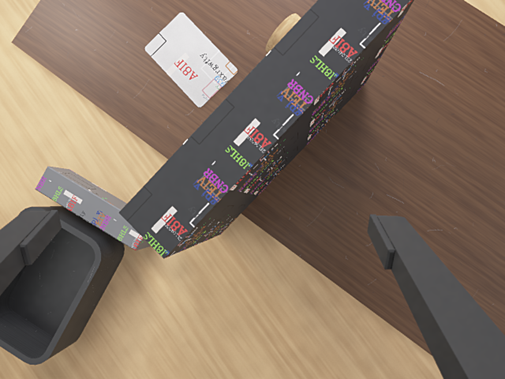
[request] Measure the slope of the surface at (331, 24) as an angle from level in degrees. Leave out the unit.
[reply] 0
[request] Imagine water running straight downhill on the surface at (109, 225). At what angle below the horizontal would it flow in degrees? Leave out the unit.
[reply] 0
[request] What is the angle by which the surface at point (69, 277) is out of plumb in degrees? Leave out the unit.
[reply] 90
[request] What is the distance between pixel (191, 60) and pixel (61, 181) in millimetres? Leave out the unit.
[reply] 172
